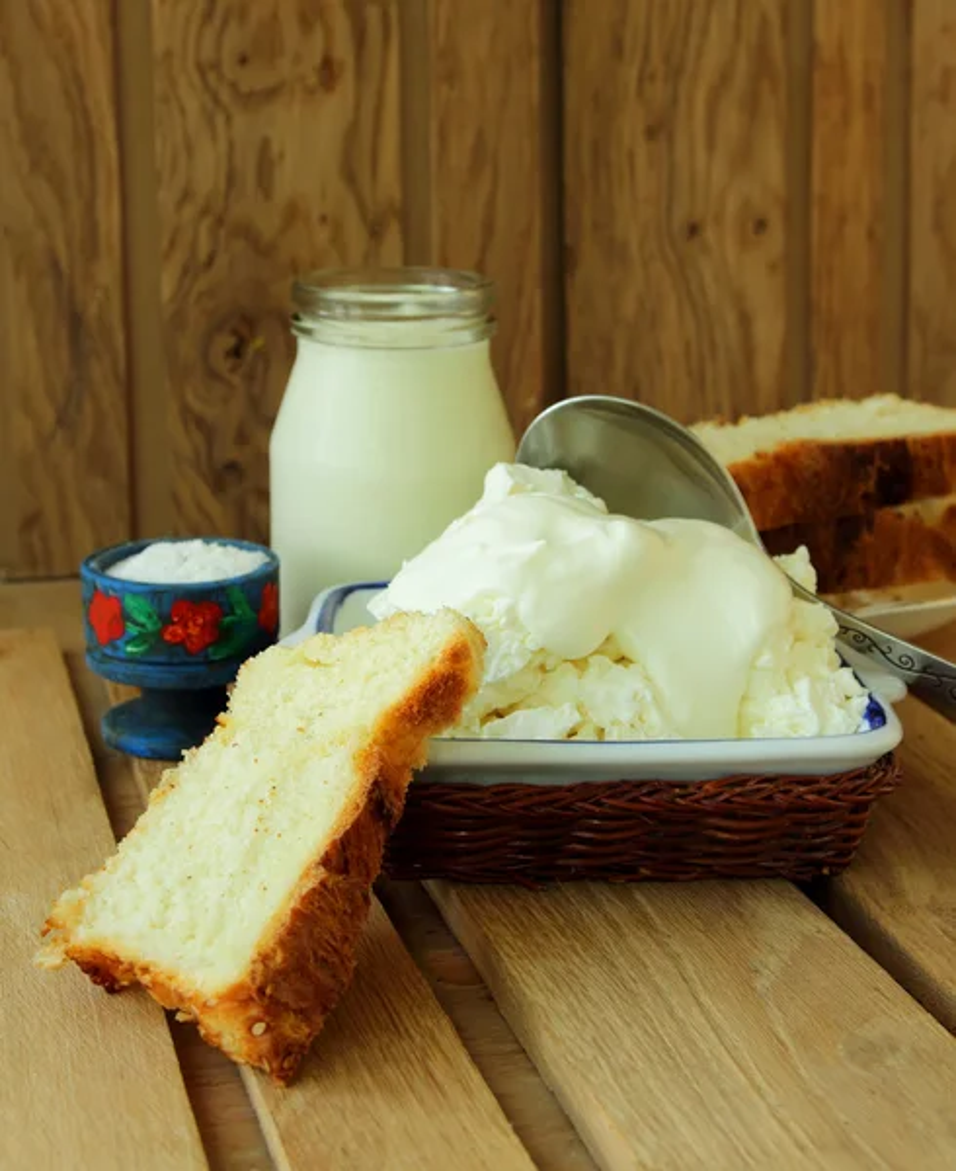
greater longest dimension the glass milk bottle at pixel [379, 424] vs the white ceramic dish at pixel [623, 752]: The white ceramic dish
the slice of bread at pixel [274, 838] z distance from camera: 30.7 inches
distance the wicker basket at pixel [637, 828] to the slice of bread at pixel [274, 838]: 4.6 inches
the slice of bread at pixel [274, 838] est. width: 2.6 inches
